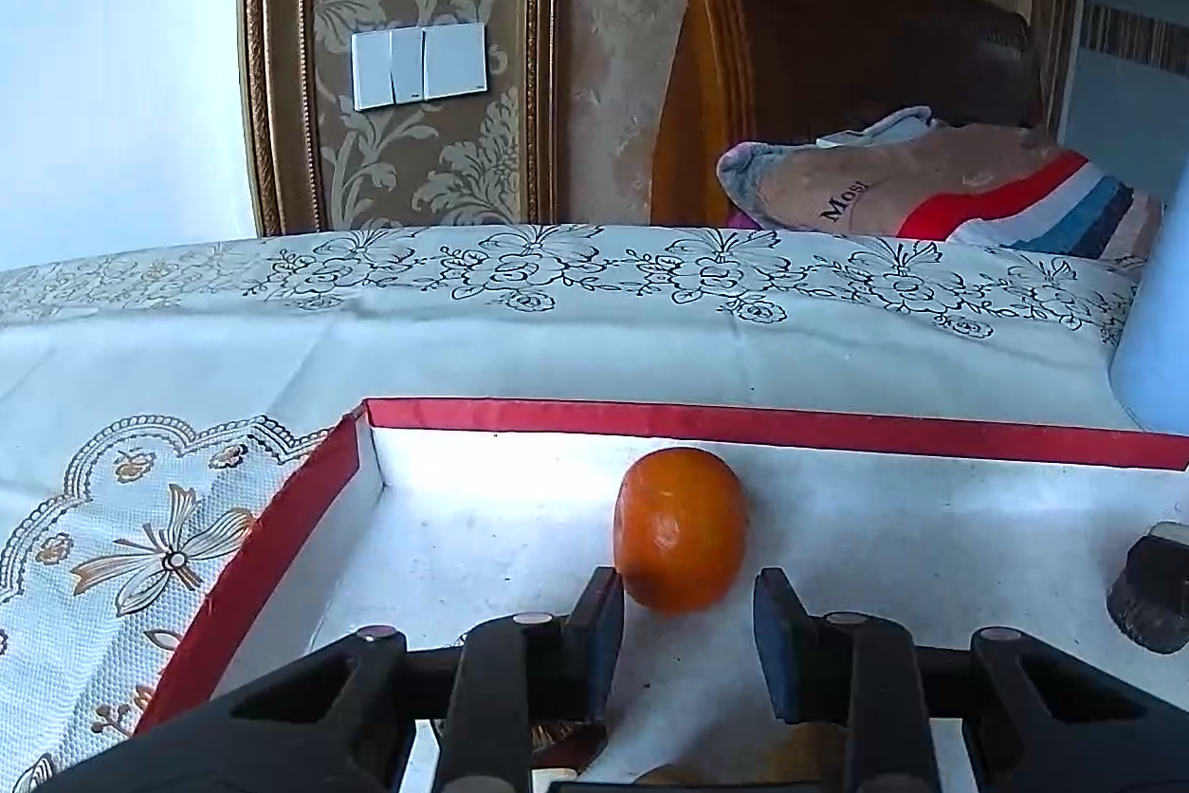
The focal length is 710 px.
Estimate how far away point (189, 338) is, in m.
0.320
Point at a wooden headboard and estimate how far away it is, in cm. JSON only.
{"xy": [802, 34], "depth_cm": 111.0}
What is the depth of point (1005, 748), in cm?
7.0
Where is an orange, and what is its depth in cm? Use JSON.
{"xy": [682, 509], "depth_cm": 17.7}
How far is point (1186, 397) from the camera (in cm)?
27.7
